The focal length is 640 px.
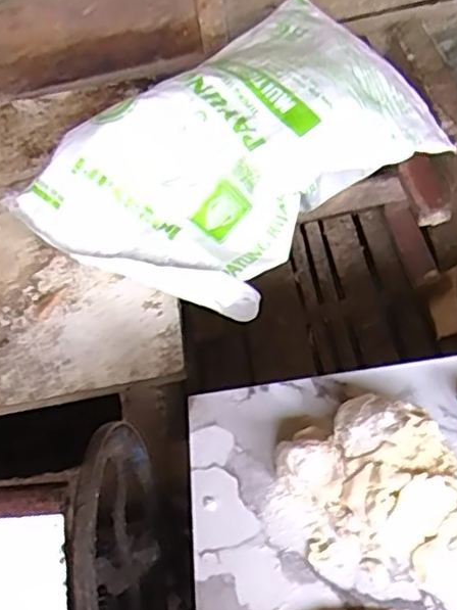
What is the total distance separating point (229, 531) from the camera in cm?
61.1

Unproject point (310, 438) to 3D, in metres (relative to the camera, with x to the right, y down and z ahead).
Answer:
(0.081, 0.132, 0.626)

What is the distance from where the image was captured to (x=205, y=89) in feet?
3.384

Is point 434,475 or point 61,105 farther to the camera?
point 61,105

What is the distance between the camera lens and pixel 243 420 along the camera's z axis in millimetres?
680

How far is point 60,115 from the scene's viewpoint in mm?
1367

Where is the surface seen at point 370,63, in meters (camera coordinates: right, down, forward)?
(0.249, -0.419, 1.135)

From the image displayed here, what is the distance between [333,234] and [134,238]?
442 millimetres

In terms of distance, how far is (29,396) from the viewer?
972 millimetres

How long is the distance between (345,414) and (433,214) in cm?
49.8

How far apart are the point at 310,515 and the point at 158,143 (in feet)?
2.191

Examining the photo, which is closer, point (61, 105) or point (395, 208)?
point (395, 208)

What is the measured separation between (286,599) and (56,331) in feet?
2.002

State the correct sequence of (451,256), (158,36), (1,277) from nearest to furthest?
(1,277) → (451,256) → (158,36)

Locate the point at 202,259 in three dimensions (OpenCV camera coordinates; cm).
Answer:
(-4.1, -7.3, 104.8)

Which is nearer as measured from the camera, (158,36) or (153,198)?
(153,198)

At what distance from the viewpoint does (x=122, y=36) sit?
4.534 ft

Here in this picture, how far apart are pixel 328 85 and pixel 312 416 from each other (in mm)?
584

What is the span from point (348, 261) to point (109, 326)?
0.497m

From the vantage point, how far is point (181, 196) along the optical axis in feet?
3.454

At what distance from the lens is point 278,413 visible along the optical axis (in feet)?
2.223

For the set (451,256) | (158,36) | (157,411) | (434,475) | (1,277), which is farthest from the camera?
(158,36)

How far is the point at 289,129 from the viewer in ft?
3.325
